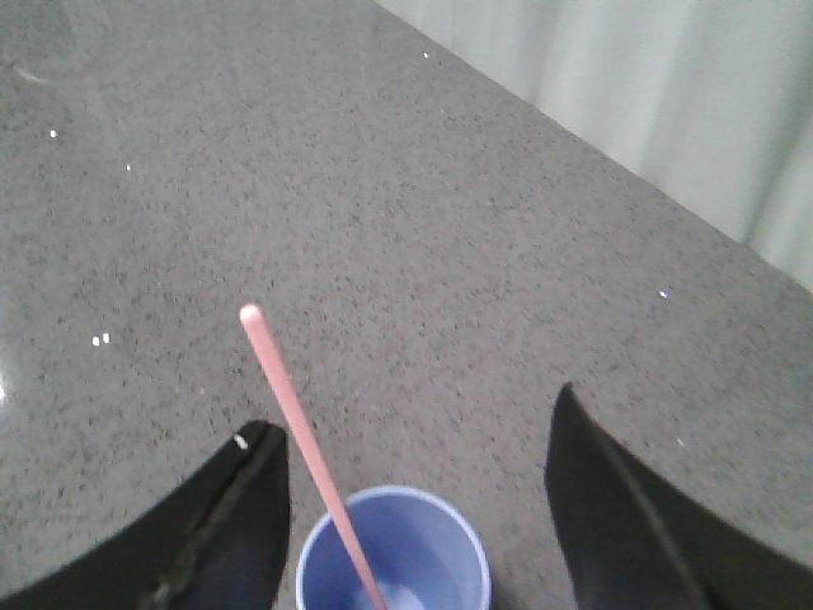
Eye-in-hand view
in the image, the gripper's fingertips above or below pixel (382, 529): above
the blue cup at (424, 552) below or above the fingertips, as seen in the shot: below
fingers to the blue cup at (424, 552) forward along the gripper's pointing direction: 13.8 centimeters
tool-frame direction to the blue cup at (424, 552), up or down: down
